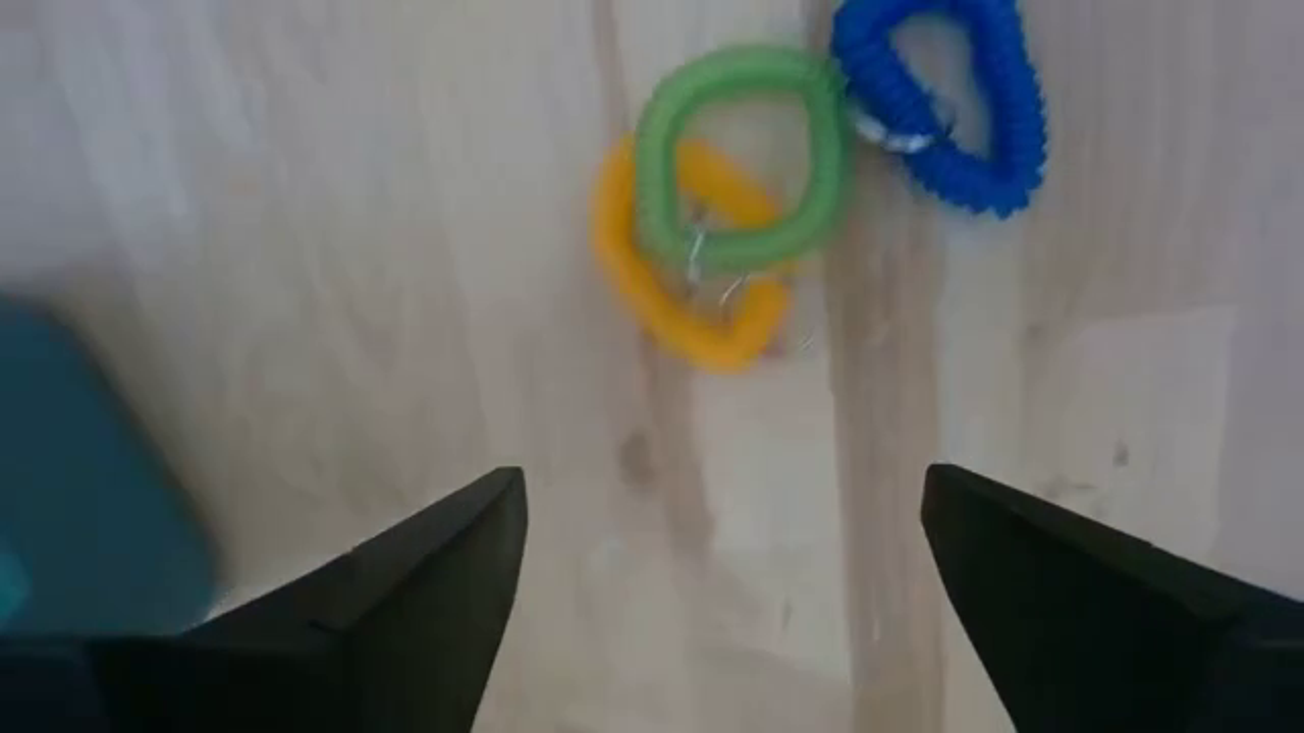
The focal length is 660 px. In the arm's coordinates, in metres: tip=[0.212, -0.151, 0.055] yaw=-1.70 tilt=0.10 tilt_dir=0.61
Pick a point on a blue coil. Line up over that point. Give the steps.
Blue coil: pixel (989, 184)
Spot straight below the gripper: (714, 394)
Gap right in the image ≈ 0.056 m
Gap up in the image ≈ 0.048 m
Image right, in the arm's axes = (cos(yaw), sin(yaw)) = (cos(-1.70), sin(-1.70)) = (-0.129, -0.992)
Image up, in the arm's axes = (-sin(yaw), cos(yaw)) = (0.992, -0.129)
Move = gap right × image right + gap up × image up = 0.056 × (-0.129, -0.992) + 0.048 × (0.992, -0.129) = (0.040, -0.062) m
New position = tip + move = (0.212, -0.151) + (0.040, -0.062) = (0.252, -0.213) m
Length of the move = √(0.040² + (-0.062)²) = 0.074 m
Already lined up (within 0.02 m)? 0.074 ≥ 0.02, so no
